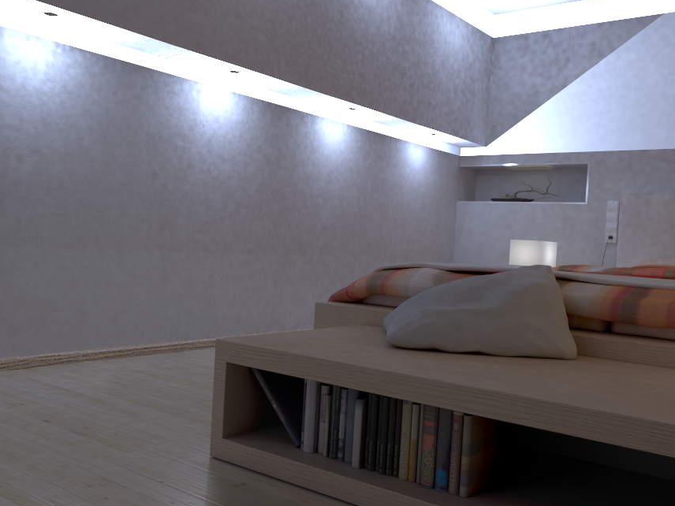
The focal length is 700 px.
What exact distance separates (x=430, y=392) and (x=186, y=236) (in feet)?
7.35

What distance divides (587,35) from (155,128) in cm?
323

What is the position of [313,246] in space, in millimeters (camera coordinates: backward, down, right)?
(-4157, -39, -142)

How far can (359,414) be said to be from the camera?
5.21ft

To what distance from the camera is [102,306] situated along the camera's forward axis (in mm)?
3069

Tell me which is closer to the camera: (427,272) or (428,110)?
(427,272)

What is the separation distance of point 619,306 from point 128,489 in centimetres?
132

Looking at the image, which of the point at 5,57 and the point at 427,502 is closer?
the point at 427,502

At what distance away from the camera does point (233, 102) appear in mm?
3603

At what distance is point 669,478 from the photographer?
1622 mm

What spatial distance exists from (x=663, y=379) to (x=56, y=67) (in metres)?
2.50

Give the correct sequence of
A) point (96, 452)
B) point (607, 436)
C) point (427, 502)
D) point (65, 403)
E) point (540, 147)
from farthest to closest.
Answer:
point (540, 147)
point (65, 403)
point (96, 452)
point (427, 502)
point (607, 436)

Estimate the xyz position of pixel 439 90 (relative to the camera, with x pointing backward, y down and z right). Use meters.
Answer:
(-4.77, -1.11, 0.70)

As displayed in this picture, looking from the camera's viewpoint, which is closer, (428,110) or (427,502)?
(427,502)

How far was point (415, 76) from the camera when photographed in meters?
4.52

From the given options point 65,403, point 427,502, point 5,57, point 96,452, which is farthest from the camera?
point 5,57

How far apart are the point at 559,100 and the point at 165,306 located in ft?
10.6

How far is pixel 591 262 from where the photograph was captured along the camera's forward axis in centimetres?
484

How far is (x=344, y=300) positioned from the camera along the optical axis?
2.47 metres

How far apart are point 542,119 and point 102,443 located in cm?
413

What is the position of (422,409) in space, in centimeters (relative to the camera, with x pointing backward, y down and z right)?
(-150, 34, 18)

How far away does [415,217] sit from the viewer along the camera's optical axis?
16.5 feet

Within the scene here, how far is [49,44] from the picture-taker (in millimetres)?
2823
